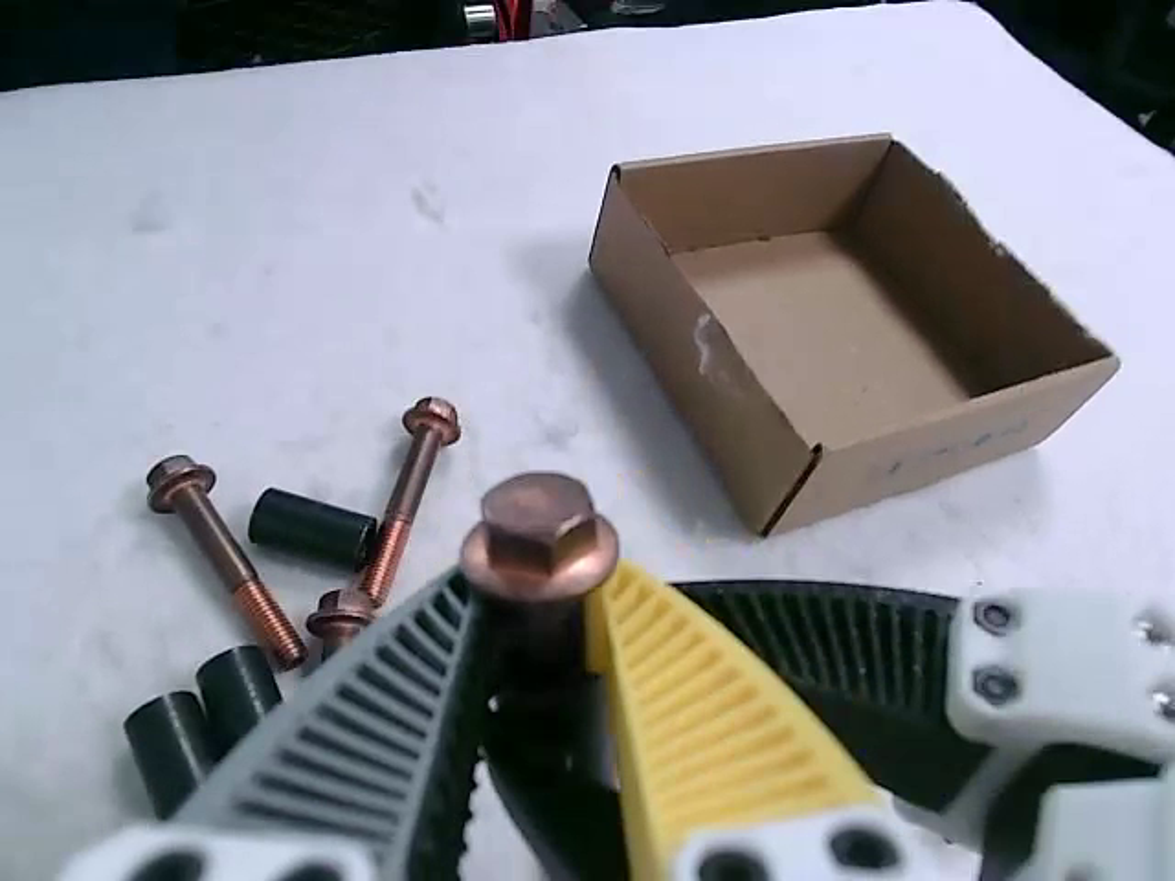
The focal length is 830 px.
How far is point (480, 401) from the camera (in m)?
0.31
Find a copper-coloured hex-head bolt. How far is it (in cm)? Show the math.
Location: (540, 546)
Edge pixels: (539, 472), (539, 602)
Apparent size = 602 - 472 = 130 px
Physical size ≈ 1.8 cm
Depth = focal length × physical size / apparent size = 830 × 1.8 / 130 = 11.5 cm
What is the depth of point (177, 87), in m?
0.38
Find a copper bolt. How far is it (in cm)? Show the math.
Location: (177, 481)
Edge pixels: (160, 461), (303, 642)
Apparent size = √((303 - 160)² + (642 - 461)²) = 231 px
Physical size ≈ 7.0 cm
Depth = focal length × physical size / apparent size = 830 × 7.0 / 231 = 25.2 cm
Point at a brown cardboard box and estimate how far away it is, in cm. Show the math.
Location: (854, 349)
Edge pixels: (754, 149), (950, 473)
Apparent size = √((950 - 754)² + (473 - 149)²) = 379 px
Physical size ≈ 15.4 cm
Depth = focal length × physical size / apparent size = 830 × 15.4 / 379 = 33.7 cm
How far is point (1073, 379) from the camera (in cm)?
29.9
